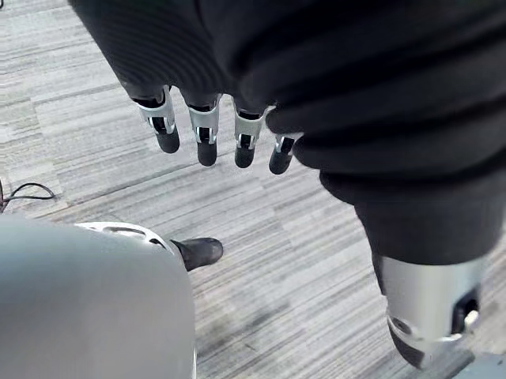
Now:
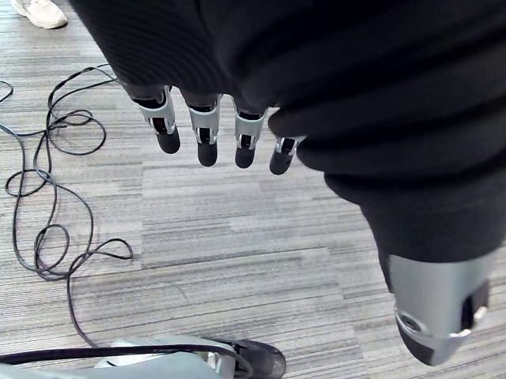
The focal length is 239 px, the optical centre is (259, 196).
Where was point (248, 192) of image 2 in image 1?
hidden
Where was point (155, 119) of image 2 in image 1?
on the gripper
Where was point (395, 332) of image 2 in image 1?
[308, 205]
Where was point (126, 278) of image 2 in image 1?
[56, 218]
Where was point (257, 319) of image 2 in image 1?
[193, 222]
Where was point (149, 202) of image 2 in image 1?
[53, 140]
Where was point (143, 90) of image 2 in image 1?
on the gripper
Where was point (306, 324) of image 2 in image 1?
[236, 215]
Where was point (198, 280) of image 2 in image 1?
[130, 203]
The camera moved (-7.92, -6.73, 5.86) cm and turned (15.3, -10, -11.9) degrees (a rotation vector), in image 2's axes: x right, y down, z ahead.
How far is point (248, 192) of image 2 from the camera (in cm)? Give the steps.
In image 1: hidden, so can't triangulate
Depth by eye ≈ 63.4 cm
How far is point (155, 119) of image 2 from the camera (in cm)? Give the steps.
In image 1: it moves with the camera, so can't triangulate
Depth by eye ≈ 14.8 cm
